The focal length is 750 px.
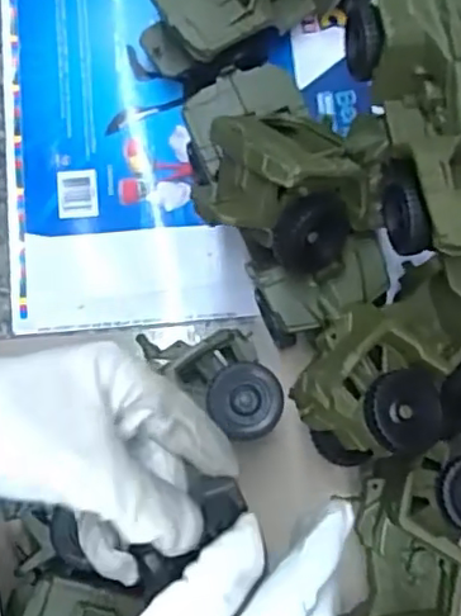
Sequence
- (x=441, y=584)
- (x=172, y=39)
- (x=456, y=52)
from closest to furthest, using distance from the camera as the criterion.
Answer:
(x=456, y=52), (x=441, y=584), (x=172, y=39)

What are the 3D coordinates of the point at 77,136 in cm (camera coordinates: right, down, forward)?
(-11.1, -12.5, 53.9)

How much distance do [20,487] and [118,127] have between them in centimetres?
32.0

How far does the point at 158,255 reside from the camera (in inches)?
20.84

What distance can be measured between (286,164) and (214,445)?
145 mm

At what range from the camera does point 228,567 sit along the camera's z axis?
30.4cm

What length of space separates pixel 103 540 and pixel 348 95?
0.371m

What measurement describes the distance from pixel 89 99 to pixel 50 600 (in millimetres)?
339

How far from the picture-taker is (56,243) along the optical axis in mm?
529

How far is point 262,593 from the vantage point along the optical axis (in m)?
0.304

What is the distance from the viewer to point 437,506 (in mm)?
439

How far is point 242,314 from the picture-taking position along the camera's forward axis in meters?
0.522

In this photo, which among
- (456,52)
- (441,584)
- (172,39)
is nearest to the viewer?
(456,52)

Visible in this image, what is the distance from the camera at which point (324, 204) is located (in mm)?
406

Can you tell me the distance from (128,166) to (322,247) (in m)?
0.186

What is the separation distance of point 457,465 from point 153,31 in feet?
1.151

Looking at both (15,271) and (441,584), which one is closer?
(441,584)

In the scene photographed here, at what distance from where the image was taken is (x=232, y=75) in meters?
0.480

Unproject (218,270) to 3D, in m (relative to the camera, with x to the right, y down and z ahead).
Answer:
(-0.009, -0.027, 0.533)

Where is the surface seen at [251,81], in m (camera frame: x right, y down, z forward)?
(0.014, -0.148, 0.485)

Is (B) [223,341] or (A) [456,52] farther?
(B) [223,341]

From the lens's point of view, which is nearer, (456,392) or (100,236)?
(456,392)

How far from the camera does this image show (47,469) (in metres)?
0.292
